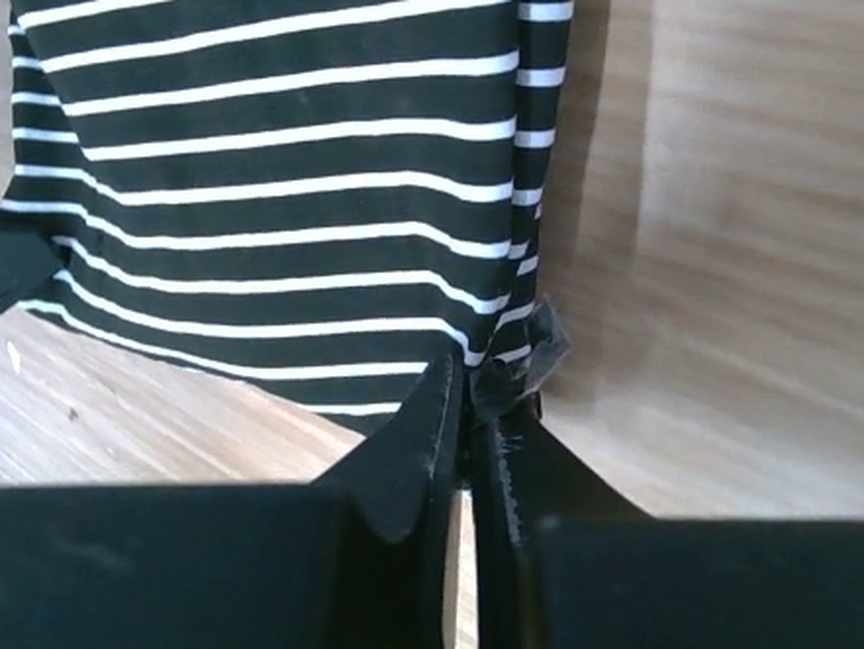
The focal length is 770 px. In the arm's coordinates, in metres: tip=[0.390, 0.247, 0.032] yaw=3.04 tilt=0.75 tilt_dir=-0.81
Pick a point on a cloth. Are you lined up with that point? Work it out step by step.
Cloth: pixel (290, 22)
Where the gripper would land if lowered vertically: (517, 340)
Gap right in the image ≈ -0.047 m
Gap up in the image ≈ 0.063 m
Image right, in the arm's axes = (cos(yaw), sin(yaw)) = (cos(3.04), sin(3.04)) = (-0.995, 0.101)
Image up, in the arm's axes = (-sin(yaw), cos(yaw)) = (-0.101, -0.995)
Move = gap right × image right + gap up × image up = -0.047 × (-0.995, 0.101) + 0.063 × (-0.101, -0.995) = (0.040, -0.067) m
Target = tip + move = (0.390, 0.247) + (0.040, -0.067) = (0.430, 0.180) m
Length of the move = √(0.040² + (-0.067)²) = 0.078 m
Lined up (within 0.02 m)? 0.078 ≥ 0.02, so no
